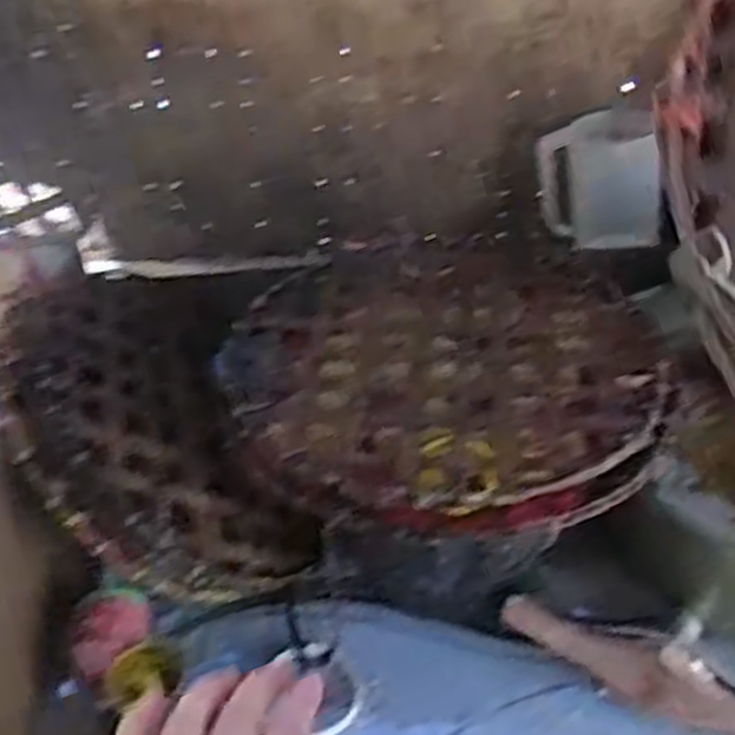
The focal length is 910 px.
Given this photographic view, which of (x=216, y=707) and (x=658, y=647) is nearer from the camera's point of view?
(x=216, y=707)

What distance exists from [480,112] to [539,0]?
0.474 ft

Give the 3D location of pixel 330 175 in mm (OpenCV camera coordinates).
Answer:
(-47, -245, 1159)

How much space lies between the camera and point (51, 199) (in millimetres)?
1162

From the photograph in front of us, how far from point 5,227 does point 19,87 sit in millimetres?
172

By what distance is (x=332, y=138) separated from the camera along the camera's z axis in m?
1.135

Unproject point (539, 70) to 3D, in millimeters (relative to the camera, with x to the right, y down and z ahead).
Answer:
(204, -353, 1071)

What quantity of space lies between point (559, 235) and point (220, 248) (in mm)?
447

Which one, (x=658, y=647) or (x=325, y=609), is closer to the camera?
(x=658, y=647)

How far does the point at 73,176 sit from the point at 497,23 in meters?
0.557

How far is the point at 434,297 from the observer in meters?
0.867

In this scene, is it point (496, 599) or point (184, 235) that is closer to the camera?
point (496, 599)

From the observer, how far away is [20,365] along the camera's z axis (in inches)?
30.46

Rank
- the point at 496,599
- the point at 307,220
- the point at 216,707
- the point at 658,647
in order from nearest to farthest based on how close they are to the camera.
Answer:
the point at 216,707 < the point at 658,647 < the point at 496,599 < the point at 307,220

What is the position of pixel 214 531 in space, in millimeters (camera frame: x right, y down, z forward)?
(-129, 138, 776)

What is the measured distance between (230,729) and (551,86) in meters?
0.886

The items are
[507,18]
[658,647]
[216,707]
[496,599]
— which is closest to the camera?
[216,707]

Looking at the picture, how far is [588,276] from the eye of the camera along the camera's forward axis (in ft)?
2.864

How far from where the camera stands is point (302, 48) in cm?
107.4

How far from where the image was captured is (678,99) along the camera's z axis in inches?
14.88

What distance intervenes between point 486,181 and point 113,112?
46.7 centimetres

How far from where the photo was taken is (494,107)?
43.21 inches

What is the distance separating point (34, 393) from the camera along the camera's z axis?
0.764 metres
